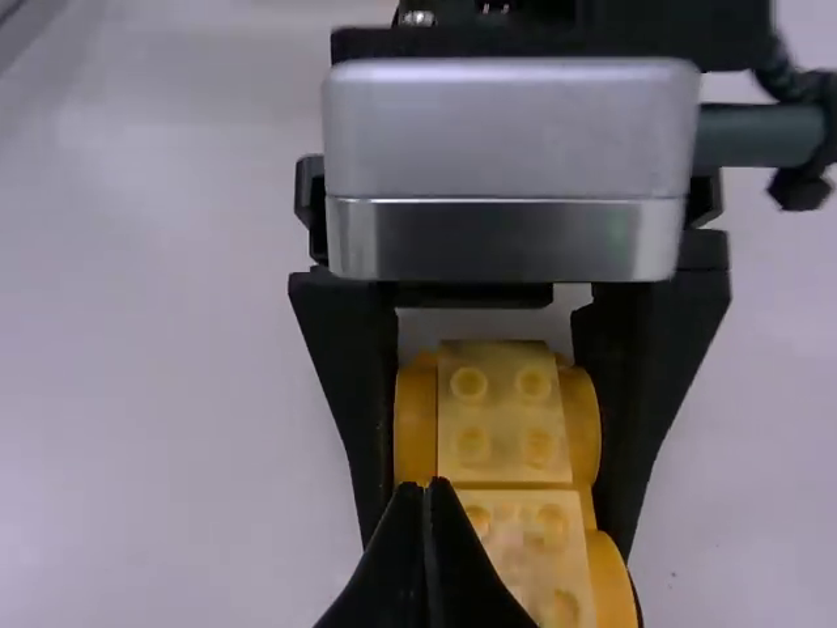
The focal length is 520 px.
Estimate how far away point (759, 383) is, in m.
0.18
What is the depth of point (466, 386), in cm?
12.7
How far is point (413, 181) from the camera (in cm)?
7.9
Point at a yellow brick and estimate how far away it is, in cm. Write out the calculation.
Pixel: (501, 412)
Opposite edges: (505, 342), (505, 484)
Size in the image = 484 - 342 = 142 px
True size ≈ 3.6 cm
Distance = focal length · true size / size in the image = 520 · 3.6 / 142 = 13.2 cm
